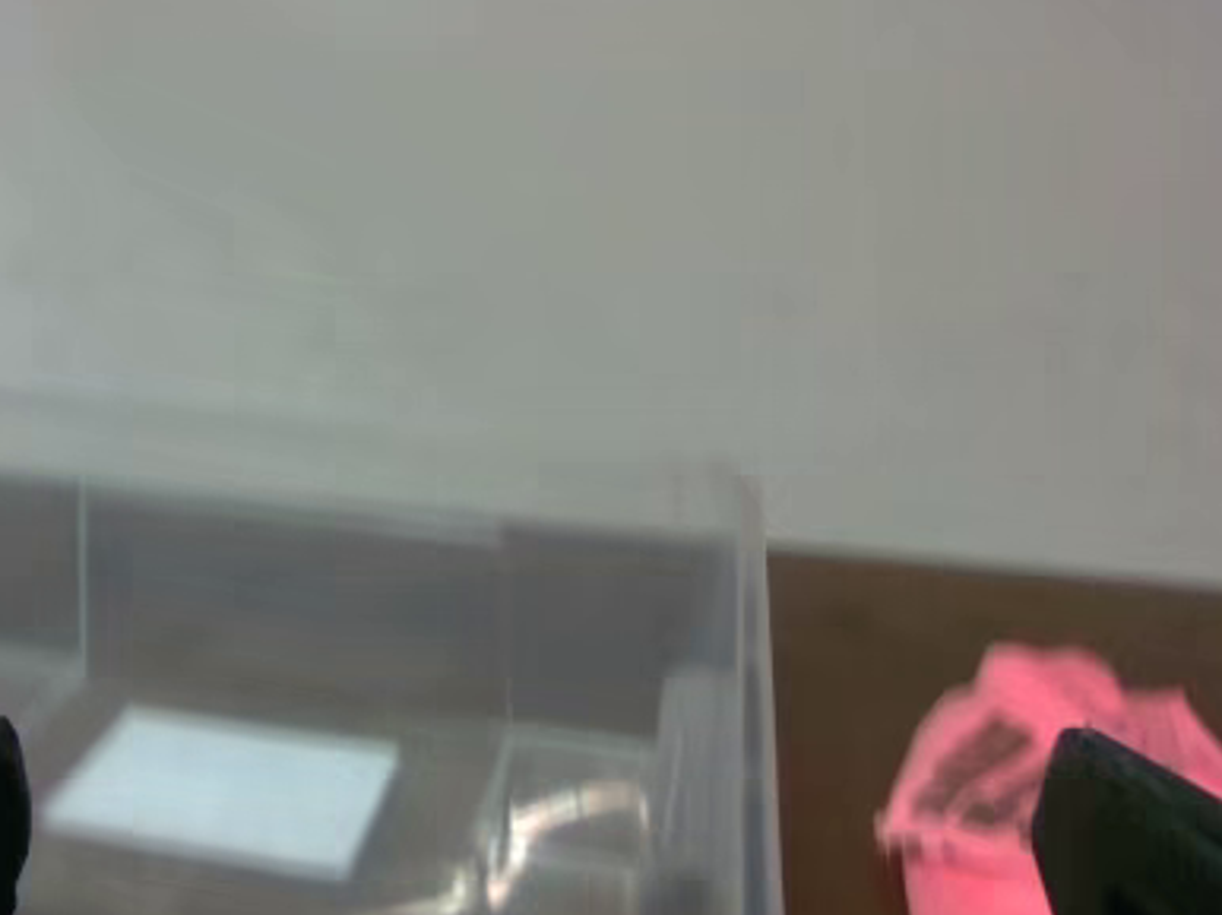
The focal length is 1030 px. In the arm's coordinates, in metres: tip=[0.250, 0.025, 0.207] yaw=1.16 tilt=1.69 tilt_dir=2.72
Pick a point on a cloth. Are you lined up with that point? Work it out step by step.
Cloth: at (963, 799)
Where the gripper would land if lowered vertically: below the picture
Gap right in the picture ~ 0.151 m
Gap up in the picture ~ 0.231 m
Picture right, in the arm's axes = (cos(yaw), sin(yaw)) = (cos(1.16), sin(1.16)) = (0.399, 0.917)
Picture up, in the arm's axes = (-sin(yaw), cos(yaw)) = (-0.917, 0.399)
Move = gap right * picture right + gap up * picture up = 0.151 * (0.399, 0.917) + 0.231 * (-0.917, 0.399) = (-0.152, 0.231) m
Goal = tip + move = (0.250, 0.025) + (-0.152, 0.231) = (0.098, 0.256) m
Distance to move = sqrt((-0.152)**2 + 0.231**2) = 0.277 m
Lined up (within 0.02 m)? 0.277 >= 0.02, so no
